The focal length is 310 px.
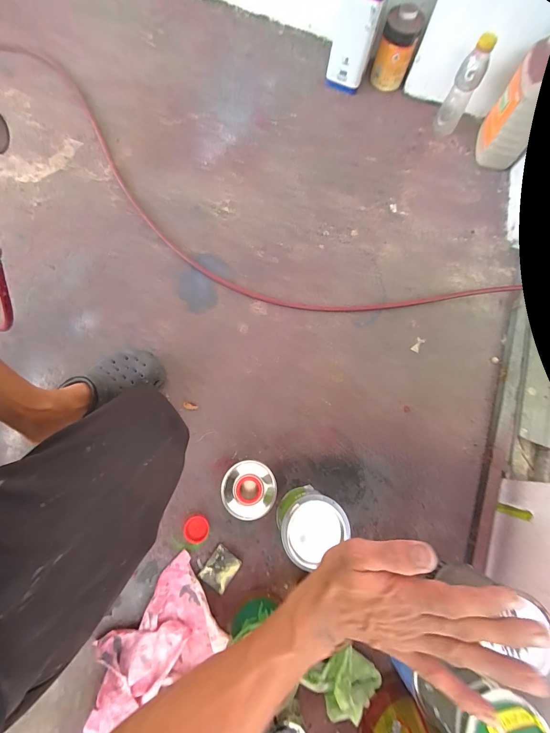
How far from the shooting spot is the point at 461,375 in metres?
0.745

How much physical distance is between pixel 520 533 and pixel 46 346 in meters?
1.013

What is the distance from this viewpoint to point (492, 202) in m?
0.922

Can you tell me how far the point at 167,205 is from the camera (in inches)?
30.98

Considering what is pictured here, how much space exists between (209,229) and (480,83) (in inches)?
32.51

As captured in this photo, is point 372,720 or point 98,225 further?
point 98,225

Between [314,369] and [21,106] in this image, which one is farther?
[21,106]

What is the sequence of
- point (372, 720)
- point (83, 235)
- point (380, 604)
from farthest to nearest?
point (83, 235) → point (372, 720) → point (380, 604)

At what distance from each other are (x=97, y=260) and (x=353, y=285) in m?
0.616

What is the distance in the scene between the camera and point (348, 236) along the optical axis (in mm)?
829

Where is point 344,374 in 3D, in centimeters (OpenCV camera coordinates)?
(15.8, 1.8, 71.0)

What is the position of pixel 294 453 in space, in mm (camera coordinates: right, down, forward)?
(41, 183, 656)

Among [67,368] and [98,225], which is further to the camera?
[98,225]

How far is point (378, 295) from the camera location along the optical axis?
2.576 feet

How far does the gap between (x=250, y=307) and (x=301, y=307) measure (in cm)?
12.2

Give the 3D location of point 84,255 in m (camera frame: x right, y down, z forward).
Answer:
(-0.449, -0.262, 0.735)

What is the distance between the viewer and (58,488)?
13.07 inches

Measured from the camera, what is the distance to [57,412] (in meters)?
0.529

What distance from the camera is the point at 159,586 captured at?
1.841ft

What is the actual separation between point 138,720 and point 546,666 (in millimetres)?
490

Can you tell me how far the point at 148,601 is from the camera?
560 millimetres

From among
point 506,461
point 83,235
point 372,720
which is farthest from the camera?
point 83,235

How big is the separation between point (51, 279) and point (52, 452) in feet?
1.807
